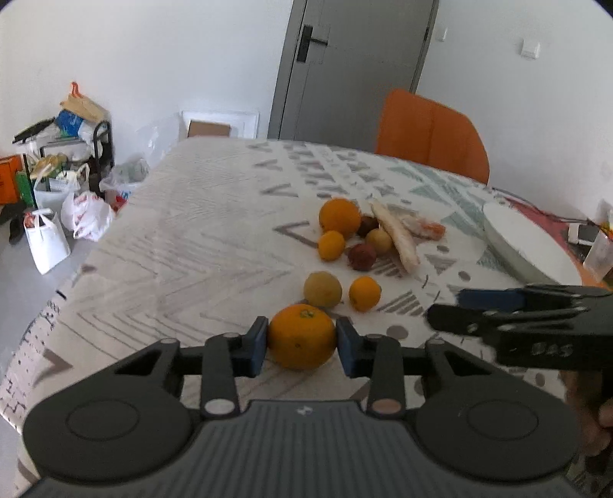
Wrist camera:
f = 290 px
<question>How far is the table at (184,238) from me, looking through this camera?
1) 0.232 m 2) 0.439 m 3) 0.065 m 4) 0.122 m</question>
<answer>1)</answer>
<question>Need depth of point (215,355) from the camera.
1) 0.085 m 2) 0.035 m 3) 0.132 m 4) 0.054 m</question>
<answer>1)</answer>
<question>At what distance from the camera does point (267,370) appear?
1) 0.105 m 2) 0.155 m</question>
<answer>2)</answer>
